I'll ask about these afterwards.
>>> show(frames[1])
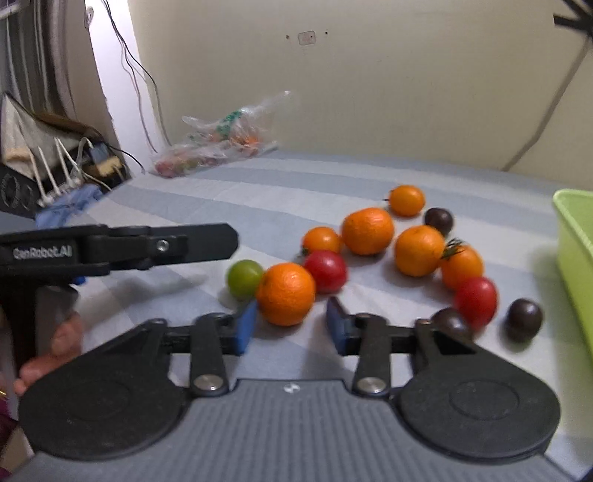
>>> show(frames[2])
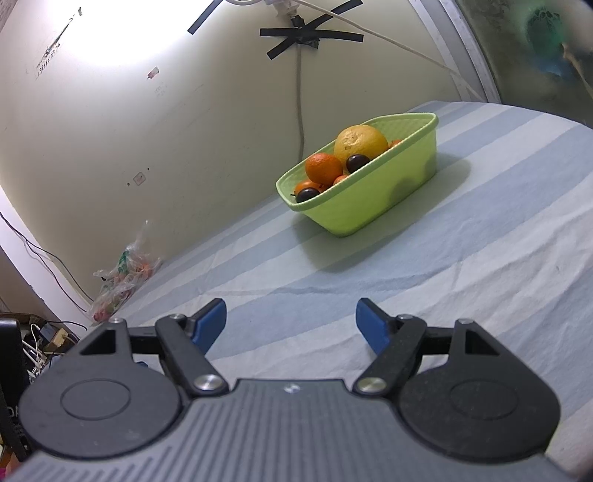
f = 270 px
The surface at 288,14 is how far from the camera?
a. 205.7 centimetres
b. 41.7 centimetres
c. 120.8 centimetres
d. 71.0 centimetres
b. 41.7 centimetres
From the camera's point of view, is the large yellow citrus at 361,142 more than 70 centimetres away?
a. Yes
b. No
b. No
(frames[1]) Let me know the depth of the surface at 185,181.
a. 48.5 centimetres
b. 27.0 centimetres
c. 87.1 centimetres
a. 48.5 centimetres
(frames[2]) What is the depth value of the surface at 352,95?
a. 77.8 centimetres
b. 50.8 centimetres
b. 50.8 centimetres
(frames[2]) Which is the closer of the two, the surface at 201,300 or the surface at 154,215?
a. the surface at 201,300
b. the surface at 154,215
a. the surface at 201,300
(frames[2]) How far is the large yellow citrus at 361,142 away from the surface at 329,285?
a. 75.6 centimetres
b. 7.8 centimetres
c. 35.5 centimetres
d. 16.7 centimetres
d. 16.7 centimetres
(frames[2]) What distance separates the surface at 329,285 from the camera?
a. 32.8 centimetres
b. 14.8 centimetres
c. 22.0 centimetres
c. 22.0 centimetres
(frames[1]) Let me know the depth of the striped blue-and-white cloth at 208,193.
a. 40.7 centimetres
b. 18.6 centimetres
a. 40.7 centimetres
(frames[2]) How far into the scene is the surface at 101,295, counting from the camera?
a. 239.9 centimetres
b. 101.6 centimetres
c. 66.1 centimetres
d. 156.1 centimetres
c. 66.1 centimetres
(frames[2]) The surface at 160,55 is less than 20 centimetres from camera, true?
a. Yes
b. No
b. No
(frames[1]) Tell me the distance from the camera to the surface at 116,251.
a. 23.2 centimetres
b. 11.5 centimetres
b. 11.5 centimetres
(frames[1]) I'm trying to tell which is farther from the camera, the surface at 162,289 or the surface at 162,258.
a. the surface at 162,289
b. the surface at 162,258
a. the surface at 162,289
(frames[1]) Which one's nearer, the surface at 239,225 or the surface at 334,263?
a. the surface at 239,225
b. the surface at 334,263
b. the surface at 334,263
